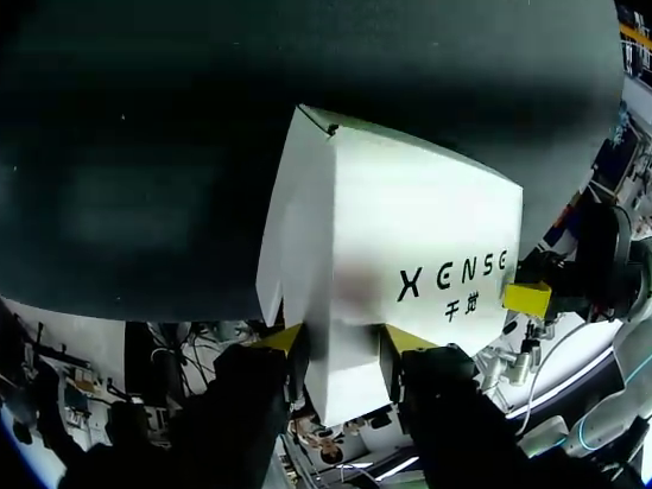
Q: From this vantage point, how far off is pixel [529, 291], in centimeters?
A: The estimated depth of pixel [529, 291] from the camera is 13.7 cm.
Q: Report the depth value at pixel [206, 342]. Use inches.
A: Pixel [206, 342] lies at roughly 40.6 in from the camera.
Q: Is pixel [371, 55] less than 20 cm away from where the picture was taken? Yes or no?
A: yes
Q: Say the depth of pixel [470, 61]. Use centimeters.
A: Along the camera's viewing axis, pixel [470, 61] is 11.1 cm out.
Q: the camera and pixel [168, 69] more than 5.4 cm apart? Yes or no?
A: yes
